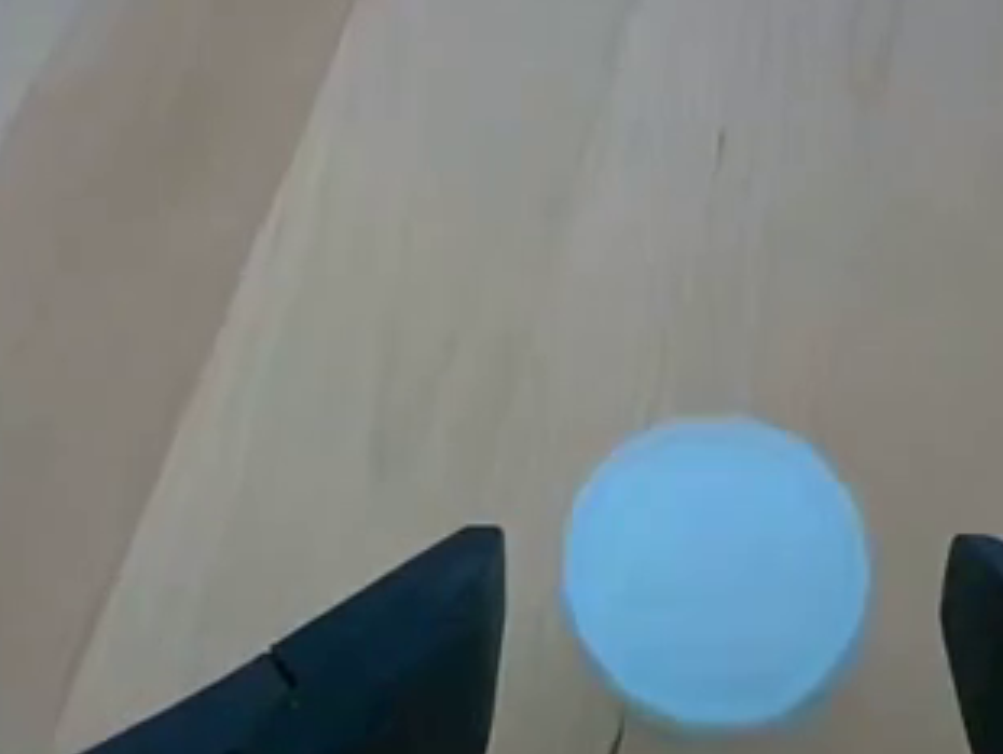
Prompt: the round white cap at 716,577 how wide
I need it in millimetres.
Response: 25 mm or so.

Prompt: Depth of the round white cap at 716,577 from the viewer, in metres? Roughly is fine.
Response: I'd estimate 0.08 m.

